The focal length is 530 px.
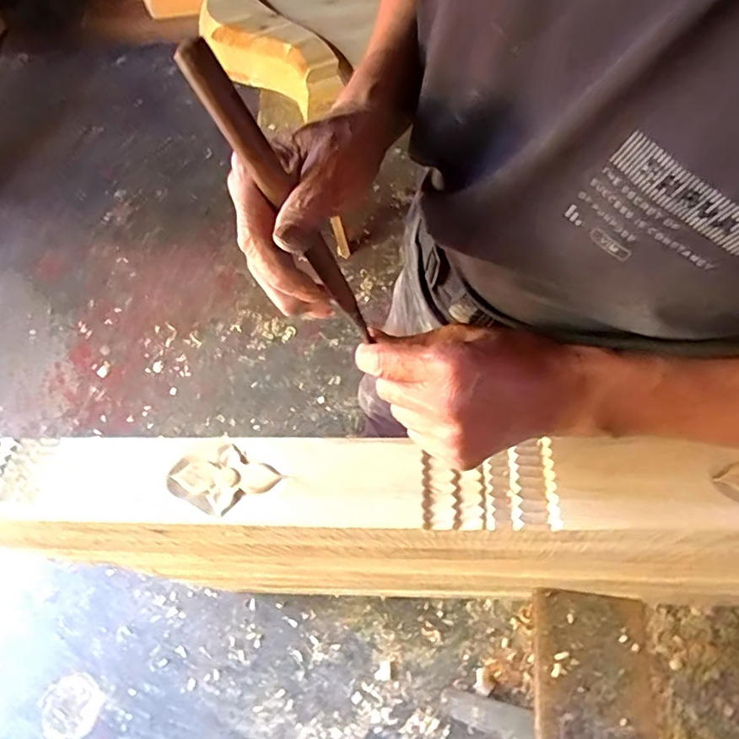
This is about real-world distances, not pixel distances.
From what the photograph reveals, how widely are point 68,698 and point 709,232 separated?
151.1cm

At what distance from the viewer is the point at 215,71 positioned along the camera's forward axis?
0.866ft

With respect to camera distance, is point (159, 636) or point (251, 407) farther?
point (251, 407)

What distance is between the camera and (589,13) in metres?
0.223

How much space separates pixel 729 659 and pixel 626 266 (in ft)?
4.506

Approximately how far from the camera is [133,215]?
79.74 inches

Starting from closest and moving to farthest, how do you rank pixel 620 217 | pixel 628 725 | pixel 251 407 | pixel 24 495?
1. pixel 620 217
2. pixel 24 495
3. pixel 628 725
4. pixel 251 407

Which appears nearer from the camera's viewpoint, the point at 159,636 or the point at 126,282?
the point at 159,636

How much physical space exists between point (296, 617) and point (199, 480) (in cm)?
95.8

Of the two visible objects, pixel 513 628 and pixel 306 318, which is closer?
pixel 513 628

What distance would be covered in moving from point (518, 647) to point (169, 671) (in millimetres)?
796

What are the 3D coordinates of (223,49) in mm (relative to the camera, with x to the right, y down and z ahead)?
(-402, -884, 1476)

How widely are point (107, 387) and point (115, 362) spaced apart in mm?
95

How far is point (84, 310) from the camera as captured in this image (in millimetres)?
1780

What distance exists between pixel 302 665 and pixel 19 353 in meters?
1.310

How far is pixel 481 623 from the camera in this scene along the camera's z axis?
1.247 metres

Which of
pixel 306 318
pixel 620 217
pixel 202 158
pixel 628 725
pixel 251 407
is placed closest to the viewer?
pixel 620 217

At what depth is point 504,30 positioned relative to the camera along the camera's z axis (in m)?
0.258

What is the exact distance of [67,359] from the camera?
167.1cm

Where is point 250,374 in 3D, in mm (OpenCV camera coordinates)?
(-354, 16, 1594)

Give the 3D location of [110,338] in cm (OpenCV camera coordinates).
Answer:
(-82.7, -9.9, 170.9)

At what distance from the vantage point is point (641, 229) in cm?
24.3

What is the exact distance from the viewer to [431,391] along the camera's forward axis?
0.321m
